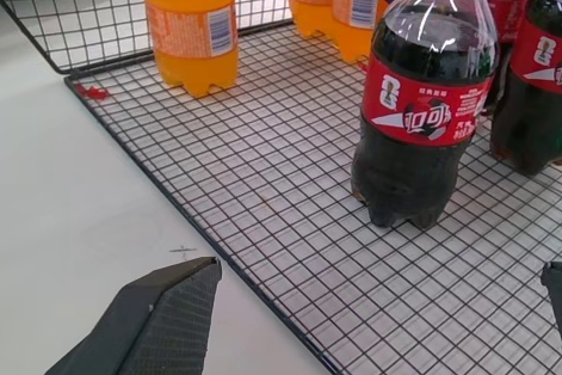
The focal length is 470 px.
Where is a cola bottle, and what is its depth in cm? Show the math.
Position in the image: (425, 97)
Endpoints: (364, 80), (484, 98)
Size in pixels = sqrt((484 - 364)^2 + (98 - 80)^2) = 121 px
Actual size: about 6.1 cm
Depth = focal length * actual size / size in pixels = 470 * 6.1 / 121 = 23.7 cm
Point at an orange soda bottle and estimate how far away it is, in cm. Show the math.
Position in the image: (191, 22)
Endpoints: (149, 27), (236, 22)
Size in pixels = sqrt((236 - 149)^2 + (27 - 22)^2) = 87 px
Actual size: about 6.1 cm
Depth = focal length * actual size / size in pixels = 470 * 6.1 / 87 = 33.0 cm
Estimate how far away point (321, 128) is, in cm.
35.4
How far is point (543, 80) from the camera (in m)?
0.284
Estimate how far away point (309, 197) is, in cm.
29.9
